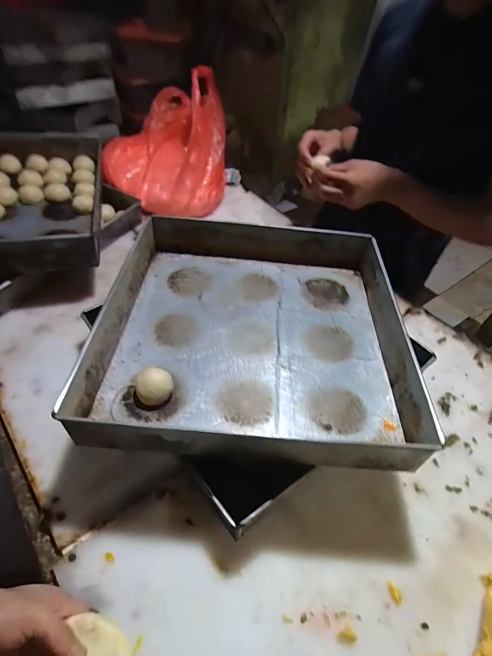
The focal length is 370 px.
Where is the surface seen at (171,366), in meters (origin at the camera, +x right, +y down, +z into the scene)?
(-0.105, 0.054, 0.521)

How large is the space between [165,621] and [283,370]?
316mm

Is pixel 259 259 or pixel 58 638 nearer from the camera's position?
pixel 58 638

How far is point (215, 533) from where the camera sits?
1.426ft

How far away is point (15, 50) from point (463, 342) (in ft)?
6.111

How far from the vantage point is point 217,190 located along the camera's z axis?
3.102ft

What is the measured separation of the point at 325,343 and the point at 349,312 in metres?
0.092

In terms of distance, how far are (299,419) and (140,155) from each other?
82.5 cm

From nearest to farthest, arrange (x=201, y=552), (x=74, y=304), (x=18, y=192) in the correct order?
(x=201, y=552), (x=74, y=304), (x=18, y=192)

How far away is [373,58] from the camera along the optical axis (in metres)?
0.808

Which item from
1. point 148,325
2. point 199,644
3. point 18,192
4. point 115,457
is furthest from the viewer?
point 18,192

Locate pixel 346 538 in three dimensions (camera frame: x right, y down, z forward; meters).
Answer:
(0.122, 0.255, 0.446)

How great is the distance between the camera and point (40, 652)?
0.963 feet

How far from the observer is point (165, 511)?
1.480 feet

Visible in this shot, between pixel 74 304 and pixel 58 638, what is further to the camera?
pixel 74 304

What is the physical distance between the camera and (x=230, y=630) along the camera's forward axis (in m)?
0.382

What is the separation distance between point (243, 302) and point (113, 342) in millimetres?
220

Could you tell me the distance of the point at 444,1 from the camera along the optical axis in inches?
25.73

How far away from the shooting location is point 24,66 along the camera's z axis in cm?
151.7

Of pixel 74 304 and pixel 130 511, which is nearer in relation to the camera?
pixel 130 511

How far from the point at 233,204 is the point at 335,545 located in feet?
2.654

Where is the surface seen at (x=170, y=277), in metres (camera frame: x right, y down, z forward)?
(-0.135, -0.089, 0.655)

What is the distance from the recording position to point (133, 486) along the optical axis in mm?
471
